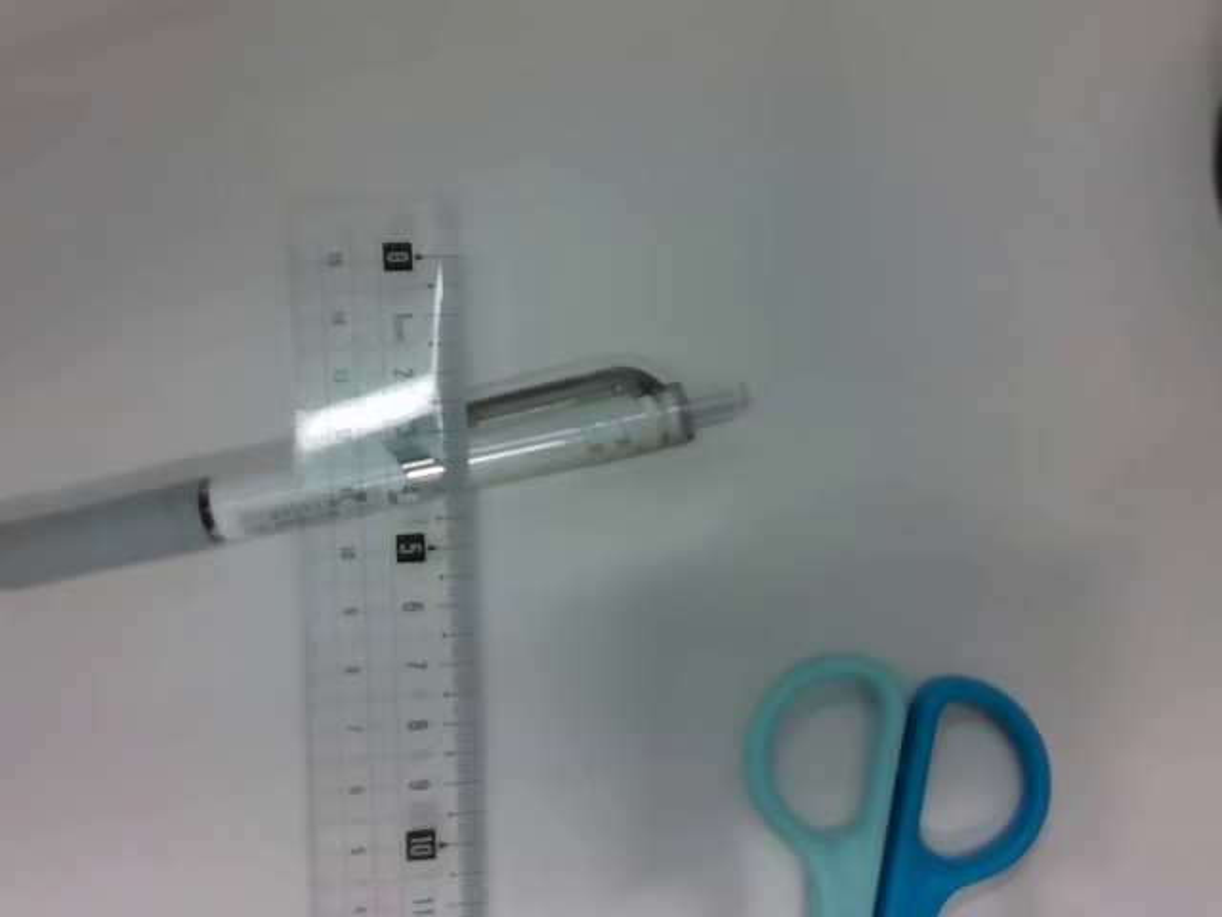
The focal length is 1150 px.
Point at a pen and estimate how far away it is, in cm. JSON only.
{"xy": [382, 469], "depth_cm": 20.4}
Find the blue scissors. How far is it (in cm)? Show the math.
Location: (900, 767)
Endpoints: (747, 786), (1051, 786)
Span in pixels = 1051 - 747 = 304 px
True span ≈ 5.3 cm
Depth = focal length · true span / span in pixels = 1150 · 5.3 / 304 = 20.0 cm
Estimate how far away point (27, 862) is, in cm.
19.7
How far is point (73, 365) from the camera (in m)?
0.209
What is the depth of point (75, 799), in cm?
19.9
